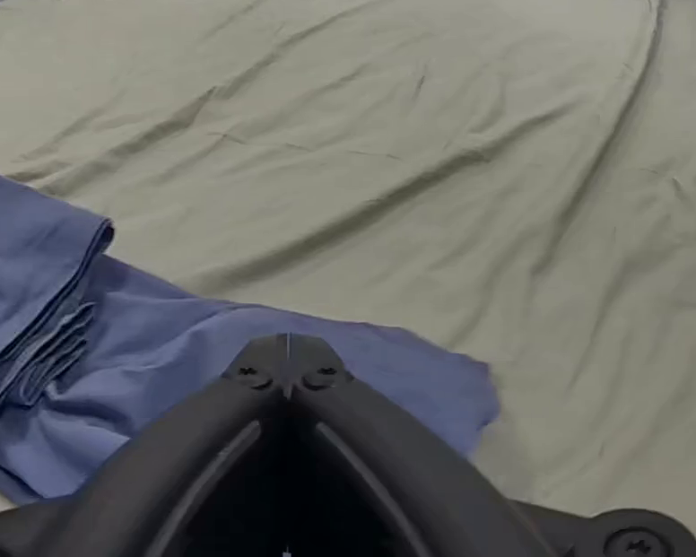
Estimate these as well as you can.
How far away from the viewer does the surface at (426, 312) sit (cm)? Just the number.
31.1
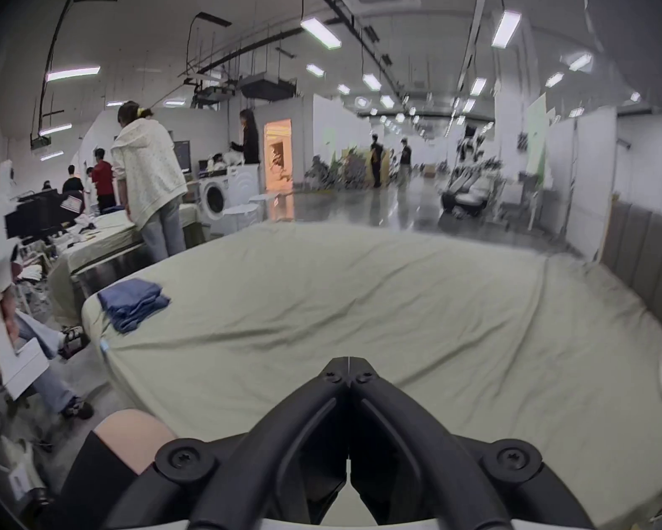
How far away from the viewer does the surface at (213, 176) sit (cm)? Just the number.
258.7
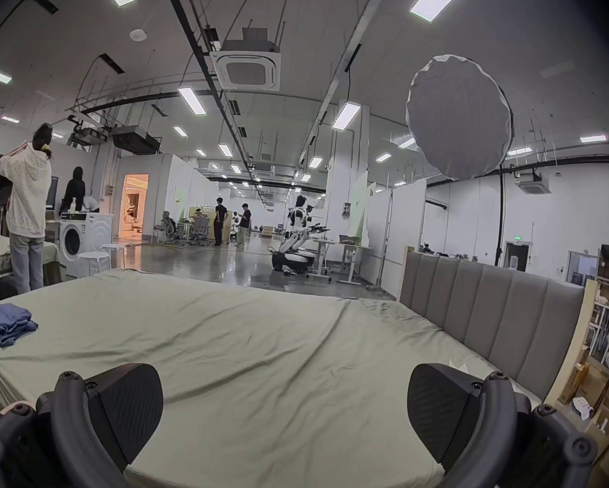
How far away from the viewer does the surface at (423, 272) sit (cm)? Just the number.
115.2
